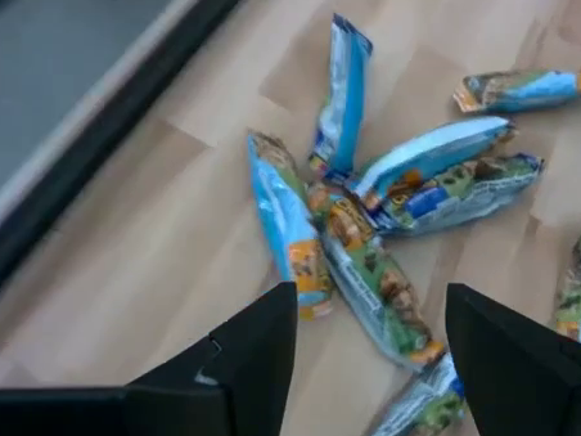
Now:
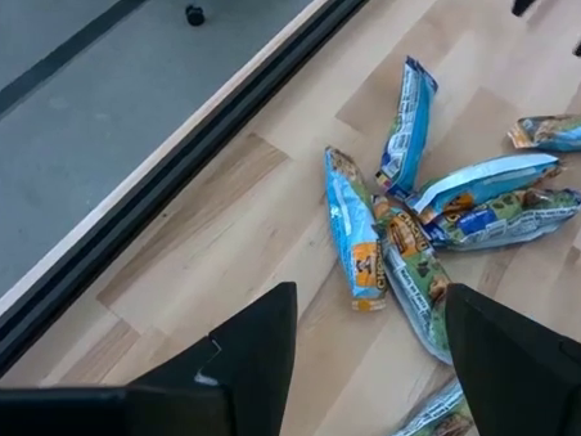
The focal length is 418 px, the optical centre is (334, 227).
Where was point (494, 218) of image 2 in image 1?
[445, 195]
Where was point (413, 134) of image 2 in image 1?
[347, 106]
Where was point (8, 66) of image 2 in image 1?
out of view
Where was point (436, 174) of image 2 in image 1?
[377, 150]
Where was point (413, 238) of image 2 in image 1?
[356, 228]
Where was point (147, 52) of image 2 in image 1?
[57, 26]
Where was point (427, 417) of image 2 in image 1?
[389, 430]
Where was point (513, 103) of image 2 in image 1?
[457, 60]
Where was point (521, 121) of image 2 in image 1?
[466, 80]
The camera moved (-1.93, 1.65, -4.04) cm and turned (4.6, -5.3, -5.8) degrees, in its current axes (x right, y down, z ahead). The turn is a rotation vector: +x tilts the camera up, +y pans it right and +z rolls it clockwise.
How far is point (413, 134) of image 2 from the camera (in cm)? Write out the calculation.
Match in image 1: (347, 106)
Lens distortion: small
Without the rotation = (347, 106) rotated by (-4.6, 5.3, 5.8) degrees = (396, 145)
Shift in x = 396 - 413 = -17 px
Pixels from centre = 396 - 334 = 62 px
Depth = (focal length * move right - pixels from centre * move ahead) / shift = (418 * (-1.93) - 62 * (-4.04)) / (-17) = (-806.74 - (-250.48)) / (-17) = -556.26 / (-17) = 32.7 cm
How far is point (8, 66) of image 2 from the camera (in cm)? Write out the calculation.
Match in image 1: out of view, so can't triangulate
Estimated depth ~ 138.4 cm
